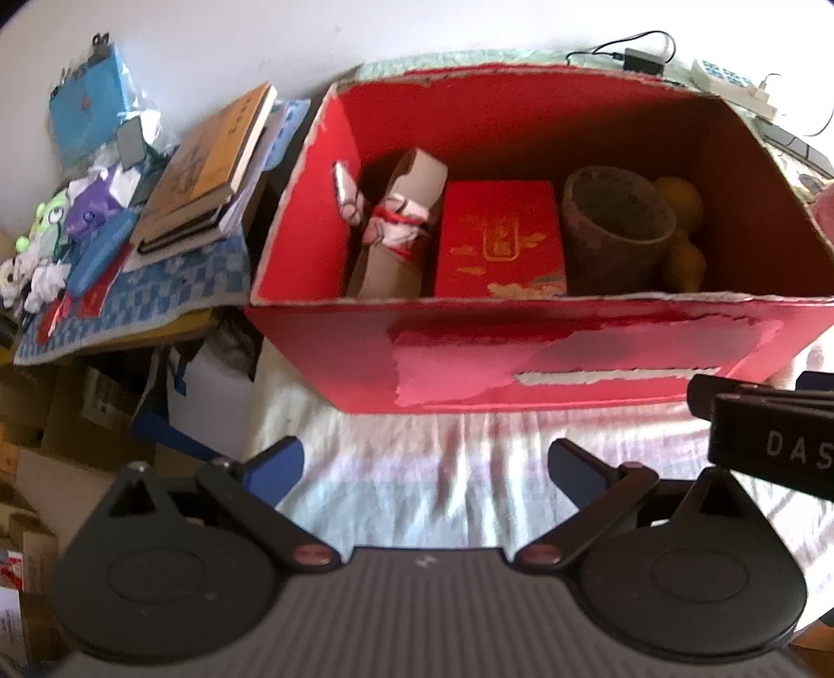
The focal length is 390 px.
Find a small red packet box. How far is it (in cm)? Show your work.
Pixel: (499, 229)
Endpoints: (440, 239), (561, 239)
Size in pixels = 561 - 440 = 121 px
Physical size: about 7.8 cm
Distance from the camera = focal length * physical size / size in pixels = 390 * 7.8 / 121 = 25.1 cm
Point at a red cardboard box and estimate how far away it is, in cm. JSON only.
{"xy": [540, 123], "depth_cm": 23.5}
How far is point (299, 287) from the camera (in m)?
0.176
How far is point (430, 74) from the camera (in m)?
0.207
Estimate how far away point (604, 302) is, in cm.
12.1
